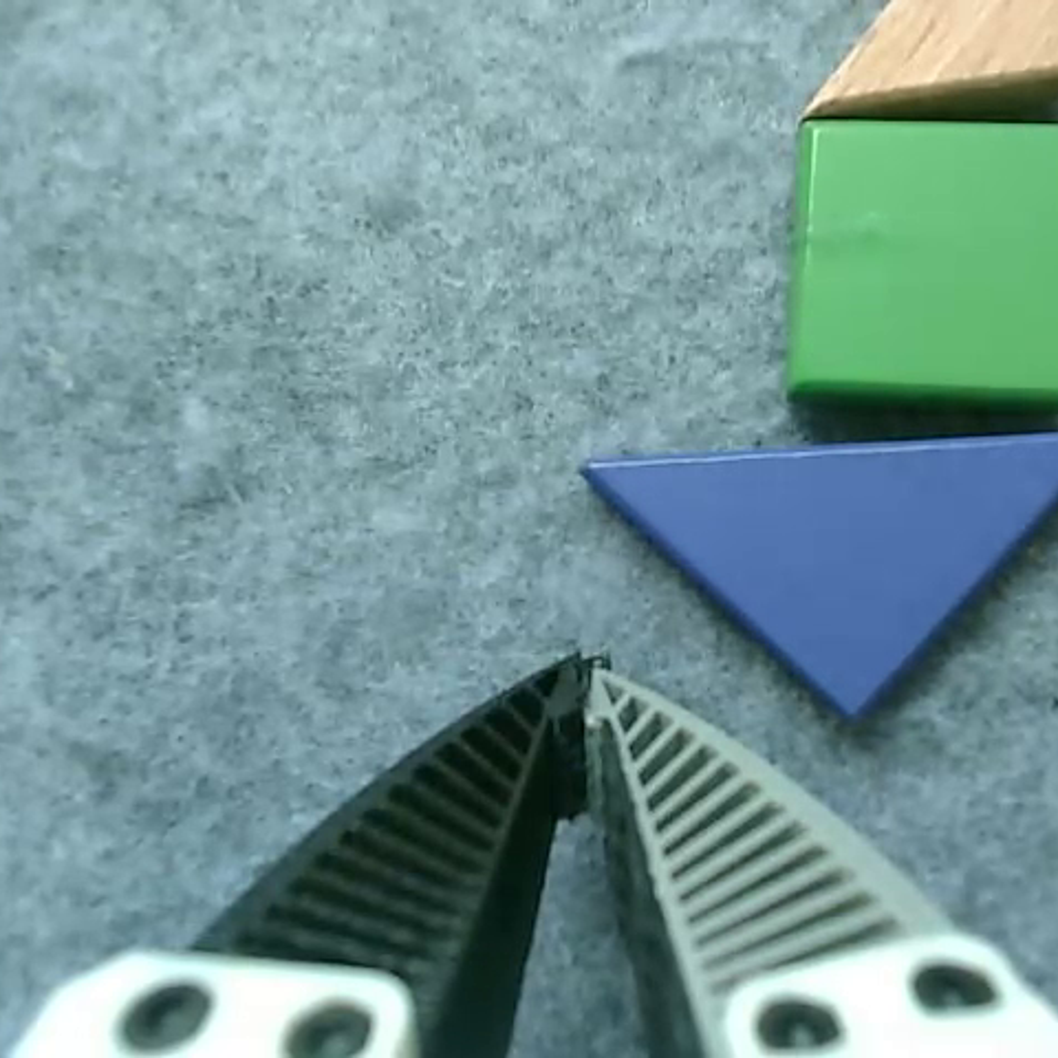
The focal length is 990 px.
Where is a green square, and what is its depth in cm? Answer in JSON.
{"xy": [937, 241], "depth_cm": 11.8}
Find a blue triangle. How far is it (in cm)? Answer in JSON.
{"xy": [845, 549], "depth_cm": 11.6}
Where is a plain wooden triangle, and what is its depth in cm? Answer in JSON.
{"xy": [957, 56], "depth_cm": 11.9}
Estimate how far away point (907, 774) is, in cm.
12.3
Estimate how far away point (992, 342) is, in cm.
11.6
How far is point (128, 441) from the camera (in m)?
0.13
